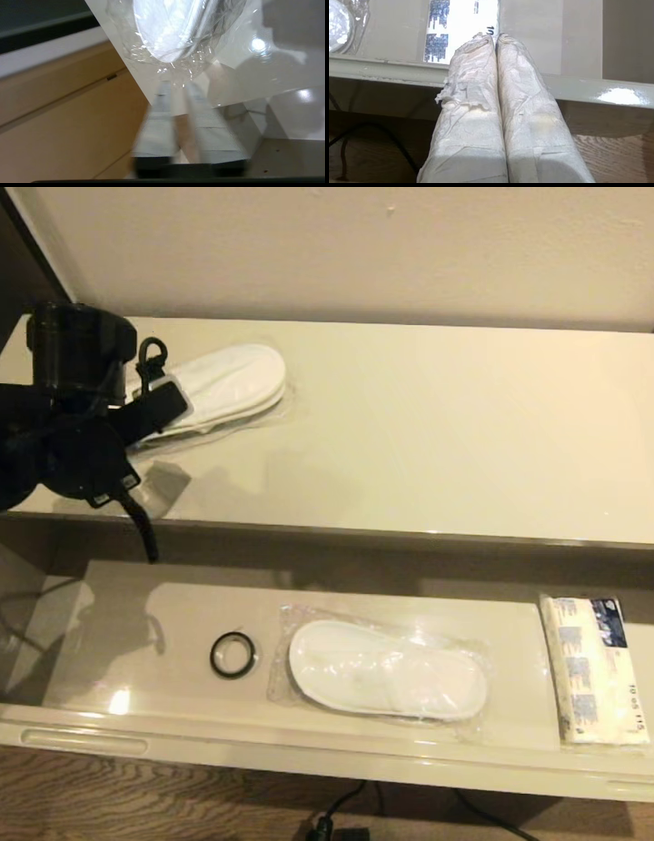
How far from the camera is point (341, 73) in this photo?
28.6 cm

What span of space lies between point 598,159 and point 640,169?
3.87 inches

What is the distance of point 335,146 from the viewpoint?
2.762 feet

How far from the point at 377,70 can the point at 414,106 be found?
95 mm

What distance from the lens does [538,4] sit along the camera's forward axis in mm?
531

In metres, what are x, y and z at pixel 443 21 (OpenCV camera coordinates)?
(-0.063, -0.091, 0.474)

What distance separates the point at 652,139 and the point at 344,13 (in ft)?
2.437

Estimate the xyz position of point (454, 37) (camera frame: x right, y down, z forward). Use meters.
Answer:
(-0.050, -0.070, 0.471)

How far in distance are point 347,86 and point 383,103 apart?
0.068 m

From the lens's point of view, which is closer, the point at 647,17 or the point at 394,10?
the point at 647,17

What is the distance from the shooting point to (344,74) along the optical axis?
0.938 ft

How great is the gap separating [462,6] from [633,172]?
615 mm

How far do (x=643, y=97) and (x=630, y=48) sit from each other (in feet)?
0.483

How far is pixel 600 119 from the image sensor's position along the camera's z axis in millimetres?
379

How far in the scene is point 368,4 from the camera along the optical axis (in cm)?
51.2

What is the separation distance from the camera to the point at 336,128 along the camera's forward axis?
85.0 centimetres

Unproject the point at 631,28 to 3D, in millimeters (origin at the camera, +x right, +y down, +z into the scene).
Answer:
(162, -75, 442)

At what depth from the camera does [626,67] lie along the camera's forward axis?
0.447 m

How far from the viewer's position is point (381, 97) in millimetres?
350

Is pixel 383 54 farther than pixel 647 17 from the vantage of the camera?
Yes
